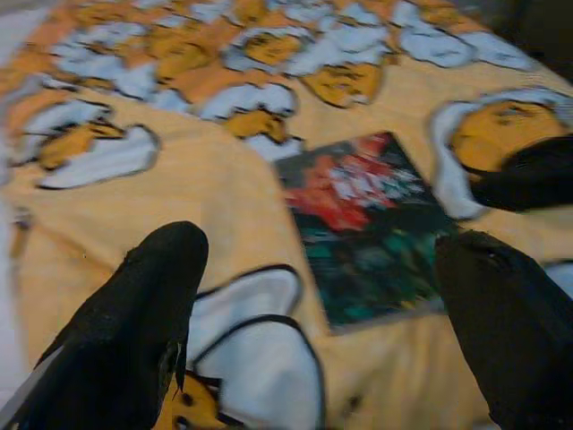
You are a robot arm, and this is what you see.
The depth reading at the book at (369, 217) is 0.338 m.
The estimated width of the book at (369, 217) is 0.133 m.
